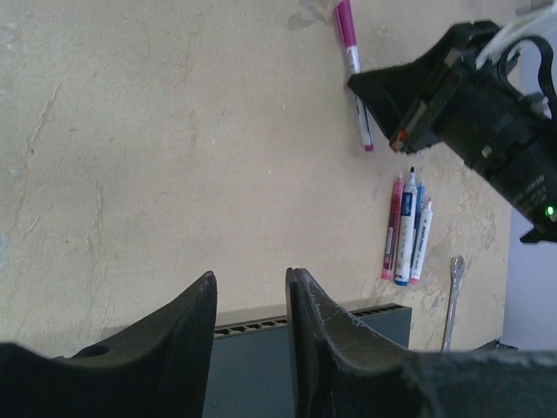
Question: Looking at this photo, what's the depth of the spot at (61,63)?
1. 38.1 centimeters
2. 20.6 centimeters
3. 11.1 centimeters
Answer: 2

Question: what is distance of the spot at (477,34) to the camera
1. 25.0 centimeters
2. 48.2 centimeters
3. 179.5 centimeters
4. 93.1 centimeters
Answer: 1

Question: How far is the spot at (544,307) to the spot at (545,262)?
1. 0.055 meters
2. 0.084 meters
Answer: 2

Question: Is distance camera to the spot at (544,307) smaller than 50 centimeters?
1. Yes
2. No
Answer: 2

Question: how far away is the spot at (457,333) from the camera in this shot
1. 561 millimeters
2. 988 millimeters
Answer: 1

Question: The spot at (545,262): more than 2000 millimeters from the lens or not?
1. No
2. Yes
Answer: 1

